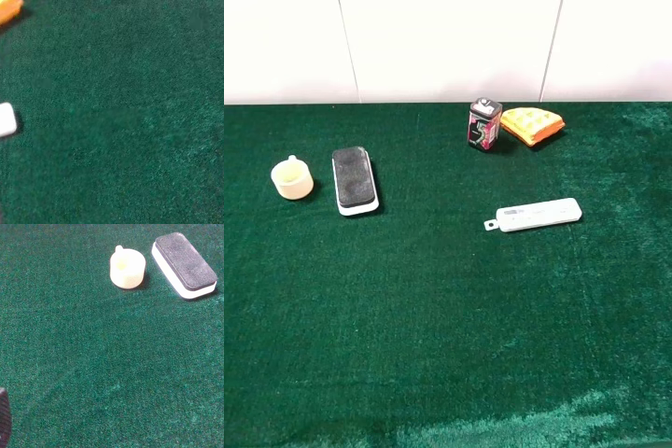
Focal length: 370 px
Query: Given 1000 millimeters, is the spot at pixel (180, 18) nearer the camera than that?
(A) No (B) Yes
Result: B
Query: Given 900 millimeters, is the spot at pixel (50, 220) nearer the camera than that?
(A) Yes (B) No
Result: A
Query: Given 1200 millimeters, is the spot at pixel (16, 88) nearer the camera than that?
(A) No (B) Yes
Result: B
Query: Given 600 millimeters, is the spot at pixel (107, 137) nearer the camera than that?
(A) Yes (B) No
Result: A
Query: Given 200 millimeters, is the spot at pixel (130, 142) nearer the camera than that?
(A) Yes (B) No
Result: B
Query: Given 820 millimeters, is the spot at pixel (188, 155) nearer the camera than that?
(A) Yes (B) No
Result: A
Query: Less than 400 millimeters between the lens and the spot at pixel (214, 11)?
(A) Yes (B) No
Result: B
